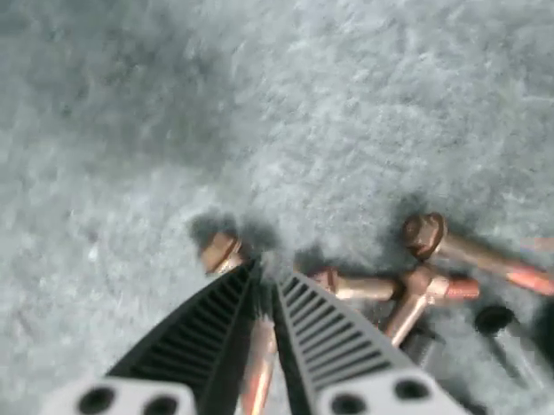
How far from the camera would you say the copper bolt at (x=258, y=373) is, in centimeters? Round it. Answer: Approximately 16cm
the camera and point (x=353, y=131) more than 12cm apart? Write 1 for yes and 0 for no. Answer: 1
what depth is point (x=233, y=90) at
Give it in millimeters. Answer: Approximately 155mm
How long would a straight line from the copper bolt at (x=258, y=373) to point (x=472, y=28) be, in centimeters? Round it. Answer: Approximately 17cm
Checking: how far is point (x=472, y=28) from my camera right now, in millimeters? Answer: Approximately 164mm
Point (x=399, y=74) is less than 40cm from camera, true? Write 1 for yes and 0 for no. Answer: 1
